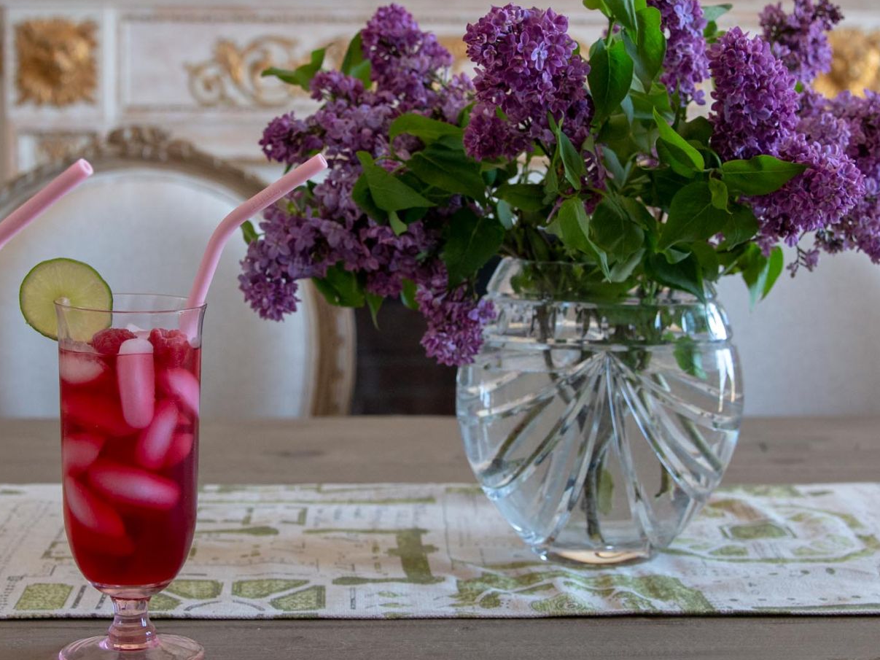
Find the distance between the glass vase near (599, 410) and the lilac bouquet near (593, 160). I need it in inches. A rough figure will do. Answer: 7 in.
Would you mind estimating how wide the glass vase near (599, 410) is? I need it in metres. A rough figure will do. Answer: 0.17 m.
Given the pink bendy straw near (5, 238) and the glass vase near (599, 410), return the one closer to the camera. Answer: The pink bendy straw.
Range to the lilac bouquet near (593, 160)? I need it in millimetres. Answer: 1128 mm.
